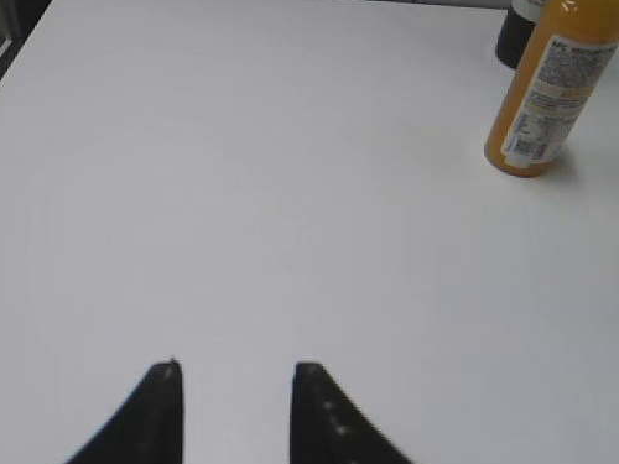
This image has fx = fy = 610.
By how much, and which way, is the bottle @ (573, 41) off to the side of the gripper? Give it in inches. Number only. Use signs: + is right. 8.6
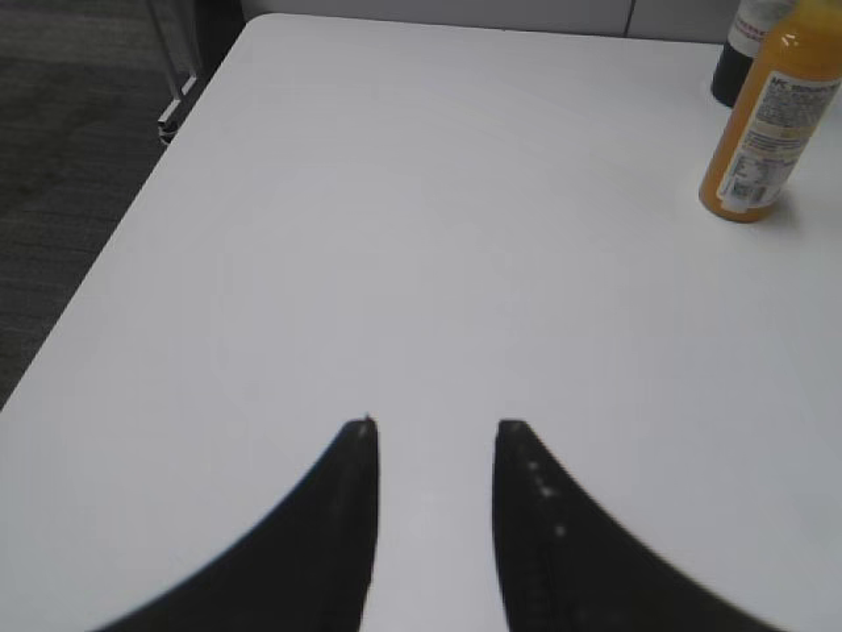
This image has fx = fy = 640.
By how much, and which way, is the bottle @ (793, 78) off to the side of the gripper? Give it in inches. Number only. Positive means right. 8.6
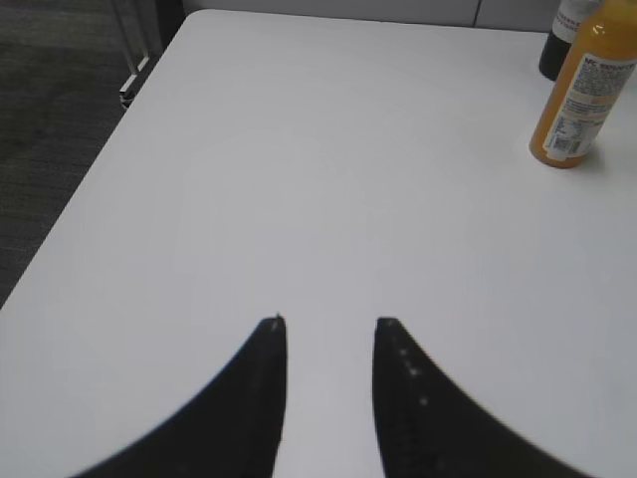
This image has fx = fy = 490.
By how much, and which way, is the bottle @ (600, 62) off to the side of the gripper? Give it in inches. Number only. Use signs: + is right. 8.7
